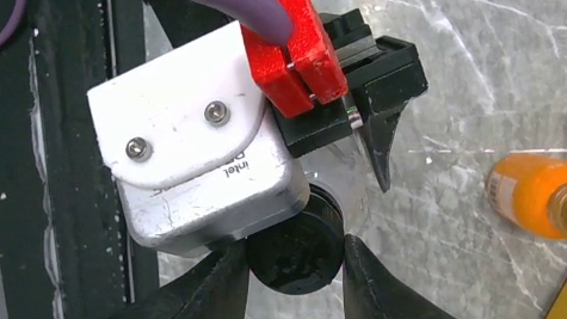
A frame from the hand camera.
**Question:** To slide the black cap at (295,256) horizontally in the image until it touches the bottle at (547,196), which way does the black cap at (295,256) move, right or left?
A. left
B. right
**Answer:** B.

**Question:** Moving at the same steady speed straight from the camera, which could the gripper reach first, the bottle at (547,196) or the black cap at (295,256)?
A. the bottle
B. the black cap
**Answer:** B.

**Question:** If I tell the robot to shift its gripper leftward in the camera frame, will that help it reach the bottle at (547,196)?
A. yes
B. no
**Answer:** B.

